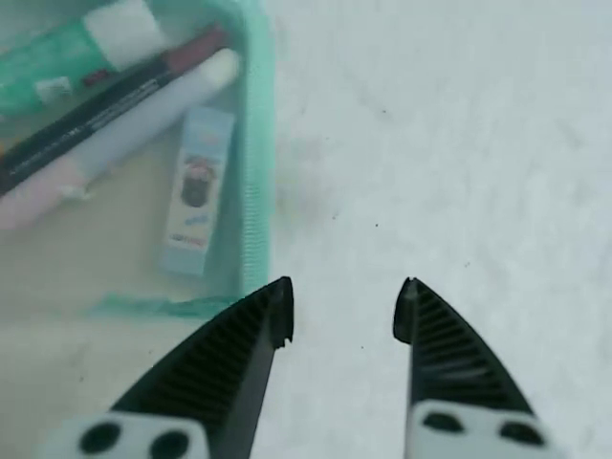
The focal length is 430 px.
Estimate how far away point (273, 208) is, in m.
0.190
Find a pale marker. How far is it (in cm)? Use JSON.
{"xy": [144, 124], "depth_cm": 17.7}
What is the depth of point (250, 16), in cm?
18.4
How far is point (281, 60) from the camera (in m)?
0.188
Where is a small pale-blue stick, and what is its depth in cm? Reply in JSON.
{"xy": [195, 191], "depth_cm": 17.9}
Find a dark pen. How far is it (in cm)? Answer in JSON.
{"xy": [106, 108], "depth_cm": 17.5}
